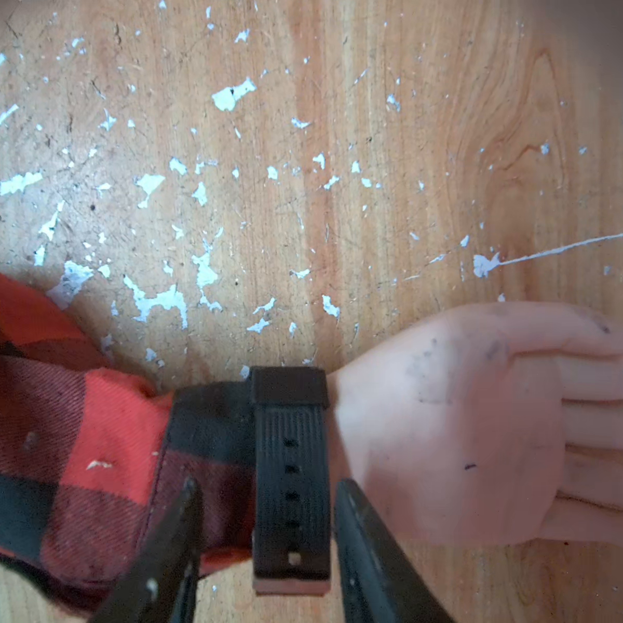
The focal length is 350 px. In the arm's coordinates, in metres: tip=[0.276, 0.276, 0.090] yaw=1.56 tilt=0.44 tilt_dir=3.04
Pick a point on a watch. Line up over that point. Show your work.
Watch: pixel (284, 567)
Where the gripper would land: (270, 495)
Offset right in the image ≈ 0.004 m
Offset up in the image ≈ -0.018 m
Image right, in the arm's axes = (cos(yaw), sin(yaw)) = (cos(1.56), sin(1.56)) = (0.011, 1.000)
Image up, in the arm's axes = (-sin(yaw), cos(yaw)) = (-1.000, 0.011)
Move = offset right × image right + offset up × image up = 0.004 × (0.011, 1.000) + (-0.018) × (-1.000, 0.011) = (0.018, 0.004) m
Goal = tip + move = (0.276, 0.276) + (0.018, 0.004) = (0.294, 0.280) m
Distance to move = √(0.018² + 0.004²) = 0.018 m
Lined up before moving (within 0.02 m)? 0.018 < 0.02, so yes
